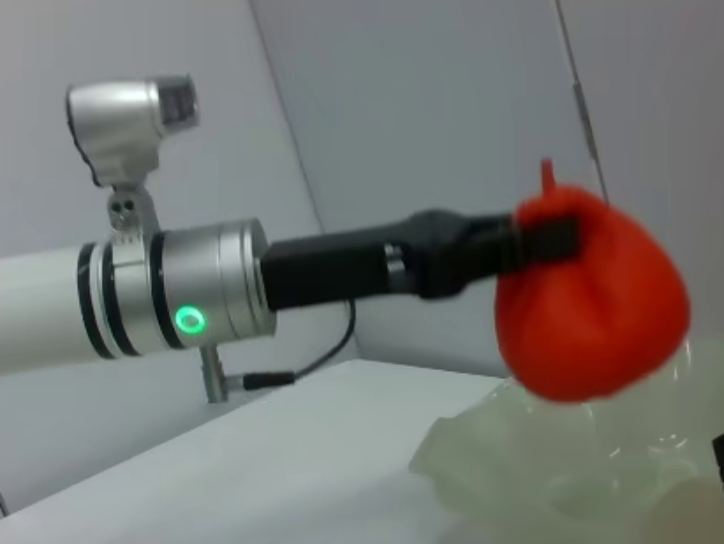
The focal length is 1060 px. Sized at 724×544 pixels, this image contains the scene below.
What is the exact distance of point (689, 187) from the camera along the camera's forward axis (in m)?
0.620

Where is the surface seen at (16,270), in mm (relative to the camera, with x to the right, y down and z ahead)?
(-163, -1, 499)

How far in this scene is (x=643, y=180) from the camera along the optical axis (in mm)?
650

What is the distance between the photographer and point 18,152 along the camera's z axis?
892 mm

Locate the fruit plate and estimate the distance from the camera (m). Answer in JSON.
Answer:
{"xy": [617, 479], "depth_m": 0.599}

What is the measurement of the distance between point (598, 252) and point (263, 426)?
50.9 cm

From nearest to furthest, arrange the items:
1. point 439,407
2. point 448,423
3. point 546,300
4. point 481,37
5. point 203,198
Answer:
point 546,300 → point 448,423 → point 481,37 → point 439,407 → point 203,198

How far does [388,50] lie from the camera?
0.827 m

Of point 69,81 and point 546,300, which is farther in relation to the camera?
point 69,81

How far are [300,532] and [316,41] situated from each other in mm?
441

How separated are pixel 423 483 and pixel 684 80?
288 mm

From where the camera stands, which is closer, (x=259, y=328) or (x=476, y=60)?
(x=259, y=328)

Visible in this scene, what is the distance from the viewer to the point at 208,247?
49.0cm

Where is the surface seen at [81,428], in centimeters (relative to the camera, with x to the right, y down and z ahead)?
(-24.6, 13.8, 92.4)

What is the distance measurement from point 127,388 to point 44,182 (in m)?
0.195

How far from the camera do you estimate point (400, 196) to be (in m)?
0.889

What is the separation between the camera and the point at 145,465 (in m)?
0.888

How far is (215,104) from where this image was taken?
0.983 m
